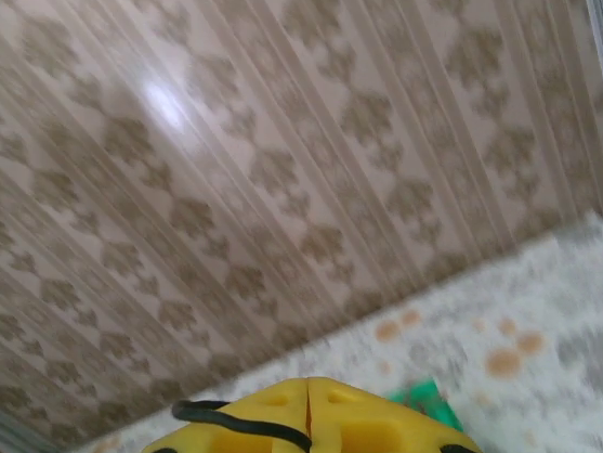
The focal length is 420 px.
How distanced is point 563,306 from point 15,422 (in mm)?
1028

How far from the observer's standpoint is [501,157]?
559mm

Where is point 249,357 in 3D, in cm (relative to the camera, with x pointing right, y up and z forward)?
(-9.3, -23.4, 75.3)

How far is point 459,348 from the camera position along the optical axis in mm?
549

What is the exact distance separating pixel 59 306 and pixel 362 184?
1.777 feet

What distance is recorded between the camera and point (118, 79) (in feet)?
1.701

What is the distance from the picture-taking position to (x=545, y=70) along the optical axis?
505mm

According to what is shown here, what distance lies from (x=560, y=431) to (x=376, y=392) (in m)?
0.222

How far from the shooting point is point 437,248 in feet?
2.073

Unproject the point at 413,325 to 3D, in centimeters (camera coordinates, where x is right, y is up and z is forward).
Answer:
(16.5, -14.7, 62.2)

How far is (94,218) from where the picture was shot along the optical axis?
617 millimetres

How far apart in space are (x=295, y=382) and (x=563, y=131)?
1.924 feet

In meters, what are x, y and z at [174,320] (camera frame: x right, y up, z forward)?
(-0.215, -0.159, 0.713)

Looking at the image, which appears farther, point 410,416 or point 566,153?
point 566,153

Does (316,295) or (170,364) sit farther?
(170,364)

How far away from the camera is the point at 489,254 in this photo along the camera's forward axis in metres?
0.634

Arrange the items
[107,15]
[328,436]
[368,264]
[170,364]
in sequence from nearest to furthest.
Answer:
[328,436]
[107,15]
[368,264]
[170,364]

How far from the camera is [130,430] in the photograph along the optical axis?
0.802m

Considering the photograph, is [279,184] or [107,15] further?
[279,184]

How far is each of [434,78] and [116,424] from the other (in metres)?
0.876

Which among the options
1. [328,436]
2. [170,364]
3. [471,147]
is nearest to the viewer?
[328,436]

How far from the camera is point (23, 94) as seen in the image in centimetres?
52.9
